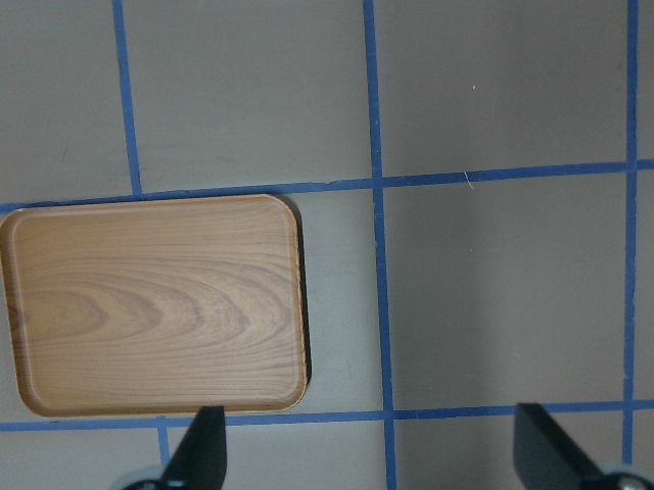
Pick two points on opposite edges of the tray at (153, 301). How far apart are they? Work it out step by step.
Actual size ≈ 31.7 cm
Opposite edges: (8, 316), (304, 301)
Size in pixels = sqrt((304 - 8)^2 + (316 - 301)^2) = 296 px
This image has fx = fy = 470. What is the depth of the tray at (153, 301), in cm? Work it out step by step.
Distance from the camera = focal length * actual size / size in pixels = 470 * 31.7 / 296 = 50.3 cm
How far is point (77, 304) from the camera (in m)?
0.50
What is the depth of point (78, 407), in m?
0.51
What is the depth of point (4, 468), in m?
0.53
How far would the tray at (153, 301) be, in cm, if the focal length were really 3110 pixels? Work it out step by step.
Distance from the camera = focal length * actual size / size in pixels = 3110 * 31.7 / 296 = 333.1 cm
